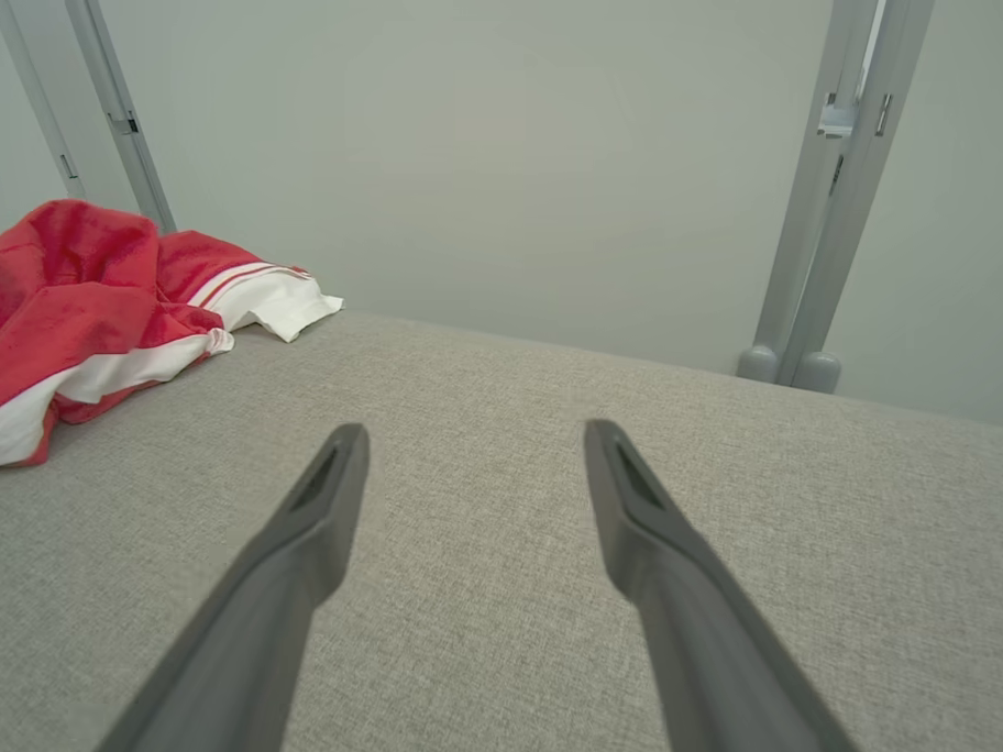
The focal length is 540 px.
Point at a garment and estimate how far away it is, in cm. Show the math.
Location: (83, 320)
Endpoints: (35, 209), (126, 397)
Size in pixels = √((126 − 35)² + (397 − 209)²) = 209 px
True size ≈ 13.5 cm
Distance from the camera = focal length × true size / size in pixels = 540 × 13.5 / 209 = 34.9 cm
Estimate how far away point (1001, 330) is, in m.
0.47
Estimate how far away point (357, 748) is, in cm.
16.4
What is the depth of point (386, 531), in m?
0.23
